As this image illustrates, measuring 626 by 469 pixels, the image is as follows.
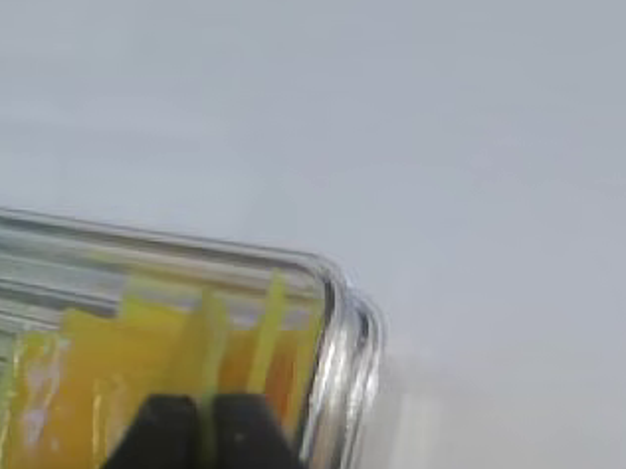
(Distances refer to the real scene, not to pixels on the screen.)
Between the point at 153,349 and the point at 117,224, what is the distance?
0.064m

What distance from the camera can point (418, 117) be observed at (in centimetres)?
24.2

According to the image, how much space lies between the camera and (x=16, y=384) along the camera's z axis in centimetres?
21.2

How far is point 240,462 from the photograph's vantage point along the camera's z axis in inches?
3.80

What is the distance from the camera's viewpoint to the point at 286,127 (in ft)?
0.827

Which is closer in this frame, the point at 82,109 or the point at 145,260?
the point at 145,260

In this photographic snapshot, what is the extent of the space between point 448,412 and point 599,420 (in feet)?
0.101

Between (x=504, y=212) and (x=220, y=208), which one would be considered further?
(x=220, y=208)

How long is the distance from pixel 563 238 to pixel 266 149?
0.252 feet

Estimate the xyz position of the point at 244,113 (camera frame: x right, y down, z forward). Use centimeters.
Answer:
(-1.8, -3.2, 25.7)

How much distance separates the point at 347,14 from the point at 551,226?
0.078 metres

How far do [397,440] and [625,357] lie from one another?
0.051m

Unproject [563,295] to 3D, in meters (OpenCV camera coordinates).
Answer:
(0.054, 0.014, 0.220)

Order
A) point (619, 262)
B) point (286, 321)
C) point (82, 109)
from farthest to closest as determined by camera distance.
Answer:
point (82, 109) > point (619, 262) > point (286, 321)

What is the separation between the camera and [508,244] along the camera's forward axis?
0.743 feet

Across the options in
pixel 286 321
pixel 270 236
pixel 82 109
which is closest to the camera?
pixel 286 321

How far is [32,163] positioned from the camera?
0.893 feet

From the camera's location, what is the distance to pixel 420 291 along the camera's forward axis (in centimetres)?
22.9

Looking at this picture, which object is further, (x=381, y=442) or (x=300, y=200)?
(x=300, y=200)

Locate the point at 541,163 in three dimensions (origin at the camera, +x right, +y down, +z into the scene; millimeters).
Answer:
(52, -16, 230)

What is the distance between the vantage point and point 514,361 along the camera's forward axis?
0.218 m

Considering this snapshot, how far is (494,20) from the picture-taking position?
0.244 meters

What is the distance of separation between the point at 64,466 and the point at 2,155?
11.5cm
